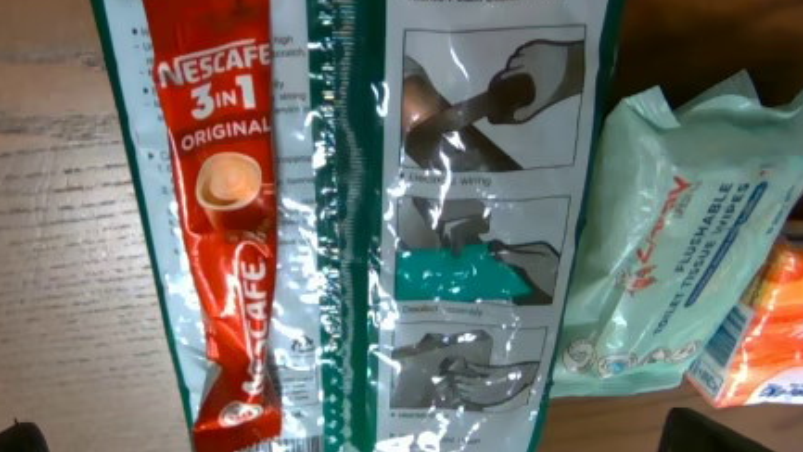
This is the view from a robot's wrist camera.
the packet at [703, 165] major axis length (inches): 4.9
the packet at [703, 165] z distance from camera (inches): 6.6
